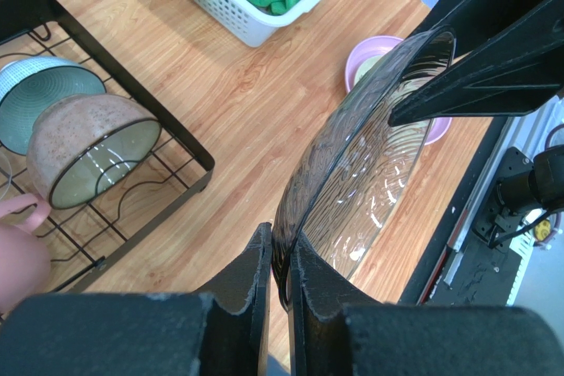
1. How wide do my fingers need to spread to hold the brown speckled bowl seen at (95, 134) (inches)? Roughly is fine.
4
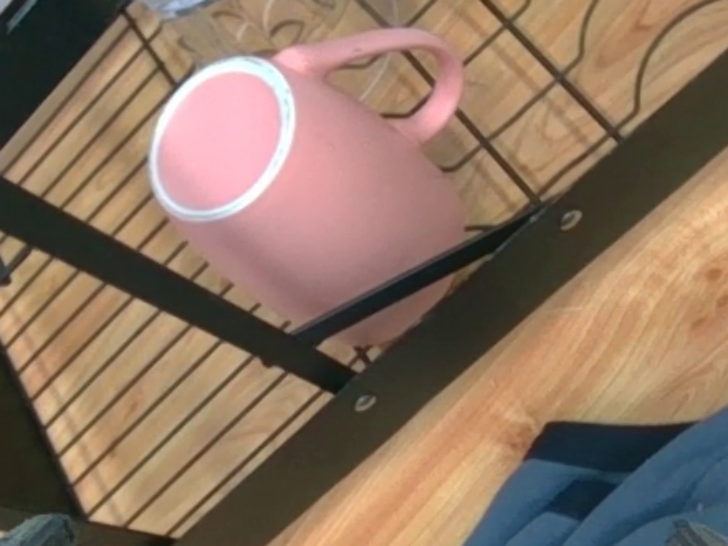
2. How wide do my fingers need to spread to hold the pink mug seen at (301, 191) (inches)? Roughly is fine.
4
